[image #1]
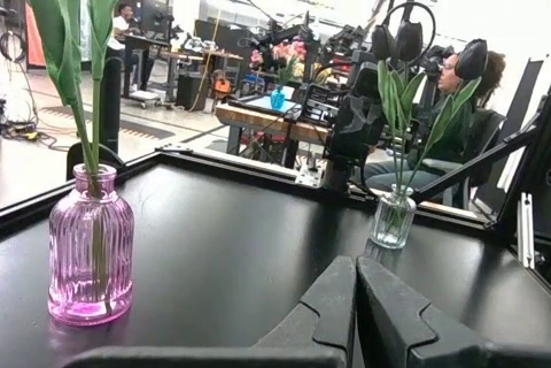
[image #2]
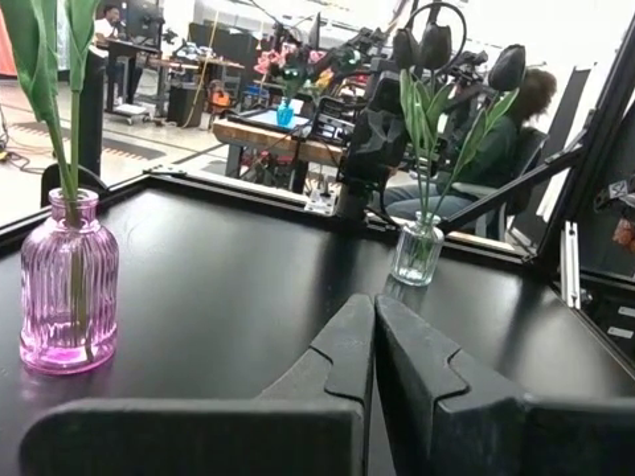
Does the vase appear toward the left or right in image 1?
left
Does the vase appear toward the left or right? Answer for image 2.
left
